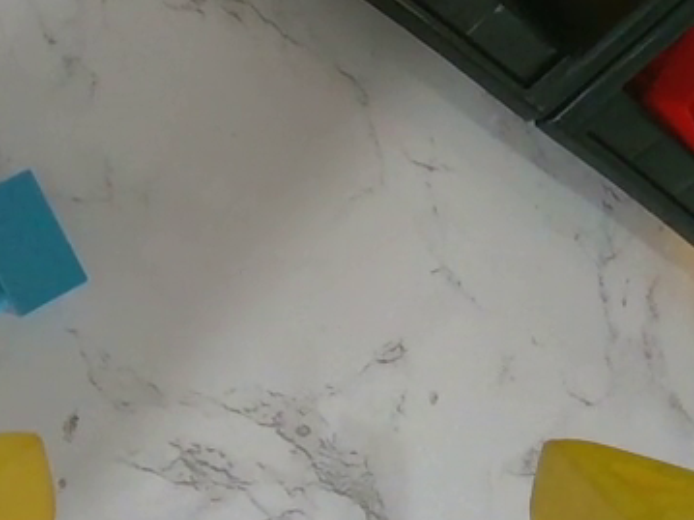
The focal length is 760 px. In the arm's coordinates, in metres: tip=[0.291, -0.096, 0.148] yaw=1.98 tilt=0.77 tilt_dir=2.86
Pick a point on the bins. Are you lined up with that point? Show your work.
Bins: at (578, 72)
Going straight down, the gripper lands at: (37, 363)
Offset right in the picture ~ 0.166 m
Offset up in the picture ~ 0.097 m
Picture right, in the arm's axes = (cos(yaw), sin(yaw)) = (cos(1.98), sin(1.98)) = (-0.398, 0.917)
Picture up, in the arm's axes = (-sin(yaw), cos(yaw)) = (-0.917, -0.398)
Move = offset right * picture right + offset up * picture up = 0.166 * (-0.398, 0.917) + 0.097 * (-0.917, -0.398) = (-0.155, 0.114) m
Goal = tip + move = (0.291, -0.096) + (-0.155, 0.114) = (0.136, 0.018) m
Distance to move = sqrt((-0.155)**2 + 0.114**2) = 0.192 m
Lined up (within 0.02 m)? 0.192 >= 0.02, so no
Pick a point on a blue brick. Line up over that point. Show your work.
Blue brick: at (10, 244)
Going straight down, the gripper lands at: (37, 363)
Offset right in the picture ~ -0.014 m
Offset up in the picture ~ 0.032 m
Picture right, in the arm's axes = (cos(yaw), sin(yaw)) = (cos(1.98), sin(1.98)) = (-0.398, 0.917)
Picture up, in the arm's axes = (-sin(yaw), cos(yaw)) = (-0.917, -0.398)
Move = offset right * picture right + offset up * picture up = -0.014 * (-0.398, 0.917) + 0.032 * (-0.917, -0.398) = (-0.024, -0.026) m
Goal = tip + move = (0.291, -0.096) + (-0.024, -0.026) = (0.267, -0.122) m
Distance to move = sqrt((-0.024)**2 + (-0.026)**2) = 0.035 m
Lined up before moving (within 0.02 m)? 0.035 >= 0.02, so no
